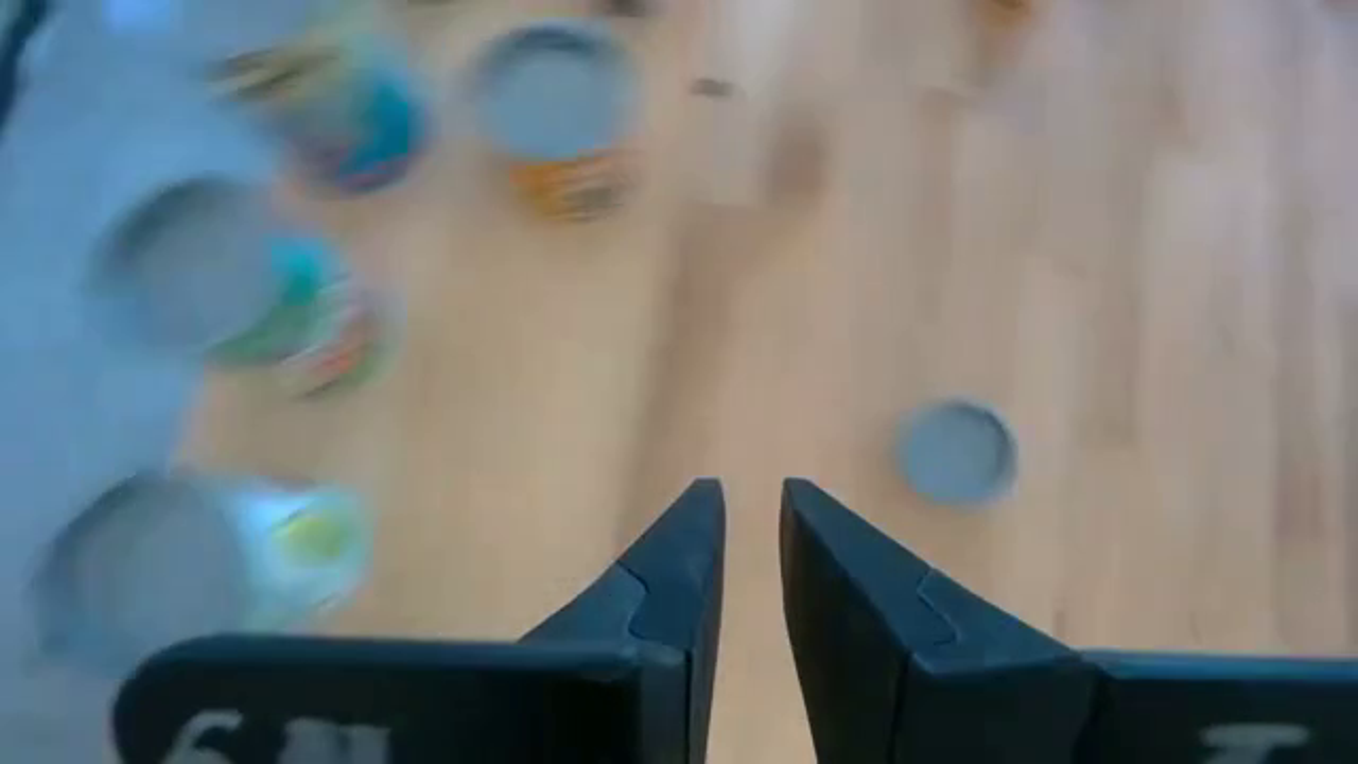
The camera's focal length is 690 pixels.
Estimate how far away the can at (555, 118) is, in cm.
28.1
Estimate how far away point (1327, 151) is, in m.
0.517
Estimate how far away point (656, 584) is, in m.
0.069
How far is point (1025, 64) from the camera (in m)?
0.523
